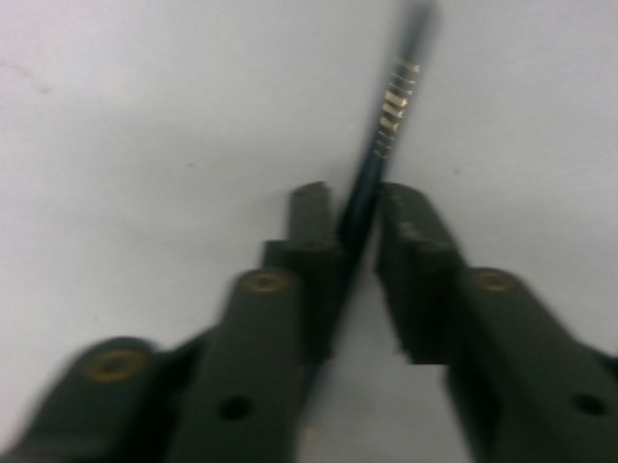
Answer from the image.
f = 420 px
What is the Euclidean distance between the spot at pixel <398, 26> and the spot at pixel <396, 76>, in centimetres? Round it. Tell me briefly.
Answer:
Going straight from the spot at pixel <398, 26> to the spot at pixel <396, 76> covers 1 centimetre.
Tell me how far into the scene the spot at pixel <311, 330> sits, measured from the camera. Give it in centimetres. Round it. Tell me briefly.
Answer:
From the viewpoint of this photo, the spot at pixel <311, 330> is 8 centimetres away.
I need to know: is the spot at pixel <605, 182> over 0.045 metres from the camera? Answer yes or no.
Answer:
yes
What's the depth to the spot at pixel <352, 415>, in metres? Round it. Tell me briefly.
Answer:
The spot at pixel <352, 415> has a depth from the camera of 0.12 metres.
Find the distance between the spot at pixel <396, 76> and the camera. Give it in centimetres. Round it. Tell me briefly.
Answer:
The spot at pixel <396, 76> is at a depth of 10 centimetres.
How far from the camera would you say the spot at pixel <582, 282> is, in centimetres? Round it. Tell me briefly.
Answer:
The distance from the camera to the spot at pixel <582, 282> is 11 centimetres.
